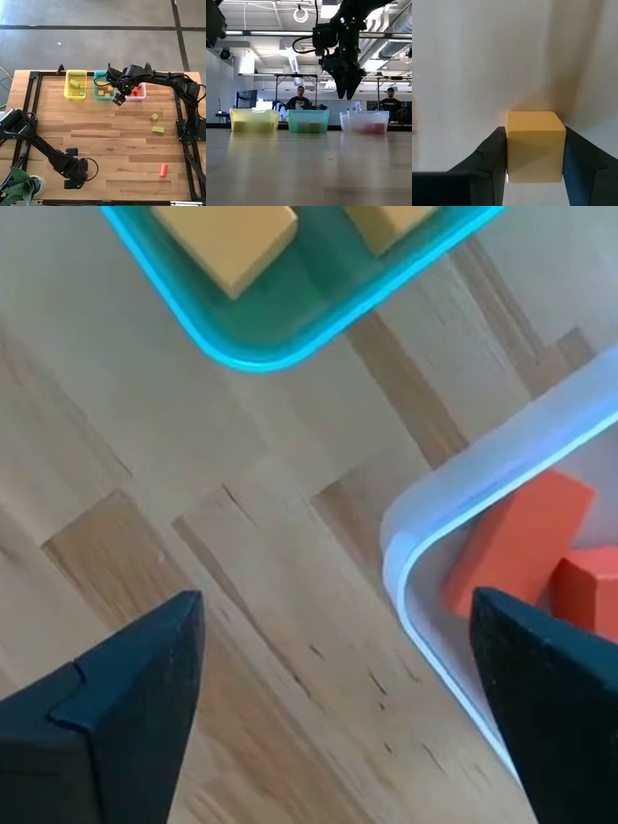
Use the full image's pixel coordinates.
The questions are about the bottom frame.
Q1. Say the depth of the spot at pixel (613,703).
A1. 2.6 in

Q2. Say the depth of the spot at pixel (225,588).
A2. 8.4 in

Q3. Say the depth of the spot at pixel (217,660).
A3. 8.6 in

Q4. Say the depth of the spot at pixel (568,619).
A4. 8.3 in

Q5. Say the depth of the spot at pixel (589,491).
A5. 7.9 in

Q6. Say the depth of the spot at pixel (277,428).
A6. 7.9 in

